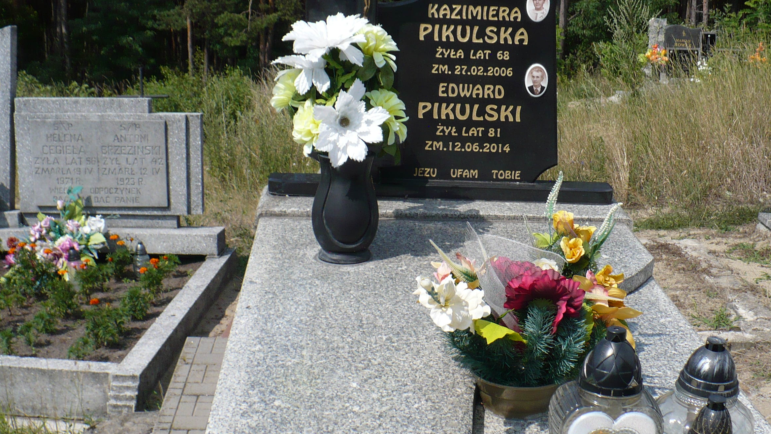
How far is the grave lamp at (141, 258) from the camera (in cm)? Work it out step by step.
Edge pixels: (139, 240), (139, 273)
Actual size ≈ 12.5 cm
Size in the image = 273 - 240 = 33 px
Focal length ≈ 1080 px
Depth = focal length * actual size / size in the image = 1080 * 12.5 / 33 = 409.1 cm
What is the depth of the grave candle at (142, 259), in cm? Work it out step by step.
Edge pixels: (139, 240), (140, 272)
Actual size ≈ 12.3 cm
Size in the image = sqrt((140 - 139)^2 + (272 - 240)^2) = 32 px
Depth = focal length * actual size / size in the image = 1080 * 12.3 / 32 = 415.1 cm
